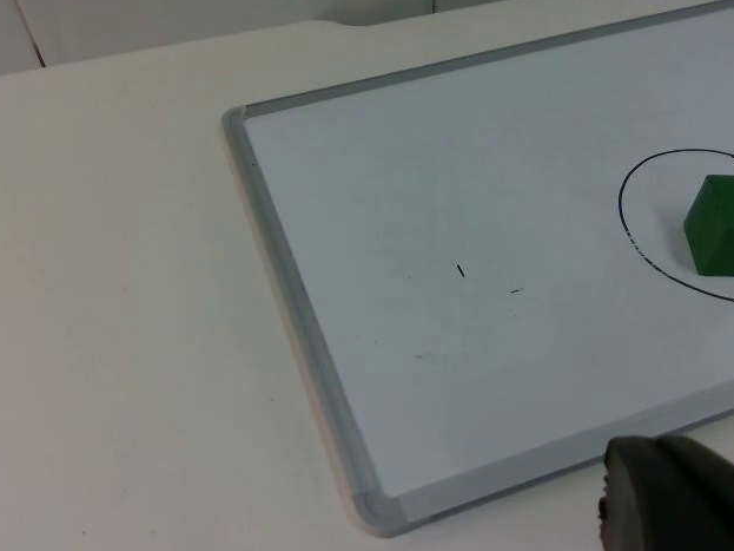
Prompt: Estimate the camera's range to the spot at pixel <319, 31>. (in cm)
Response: 71.3

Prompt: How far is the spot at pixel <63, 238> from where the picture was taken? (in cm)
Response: 52.7

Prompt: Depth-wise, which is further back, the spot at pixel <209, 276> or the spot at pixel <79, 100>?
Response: spot at pixel <79, 100>

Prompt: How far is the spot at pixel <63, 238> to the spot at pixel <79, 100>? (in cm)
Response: 16.9

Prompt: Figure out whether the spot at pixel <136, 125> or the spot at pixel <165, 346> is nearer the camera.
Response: spot at pixel <165, 346>

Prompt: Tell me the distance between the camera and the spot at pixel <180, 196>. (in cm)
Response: 55.6

